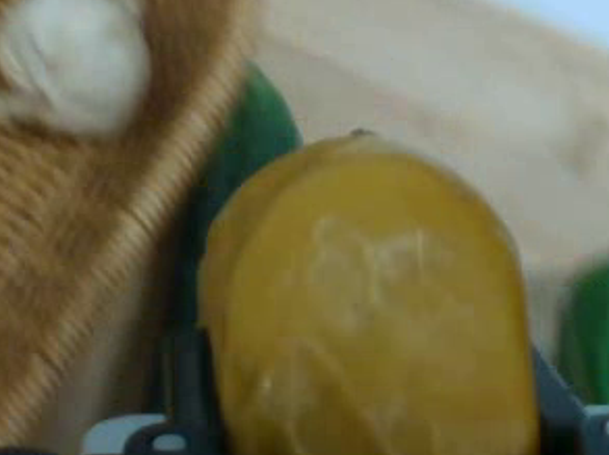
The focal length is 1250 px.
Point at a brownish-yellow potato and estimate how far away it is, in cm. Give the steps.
Pixel: (375, 356)
Endpoints: (210, 368), (530, 354)
Size in pixels = √((530 - 210)² + (368 - 354)²) = 320 px
Physical size ≈ 4.1 cm
Distance = focal length × physical size / size in pixels = 1250 × 4.1 / 320 = 16.0 cm
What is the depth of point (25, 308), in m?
0.402
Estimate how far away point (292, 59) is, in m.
0.427
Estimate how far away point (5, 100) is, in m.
0.397
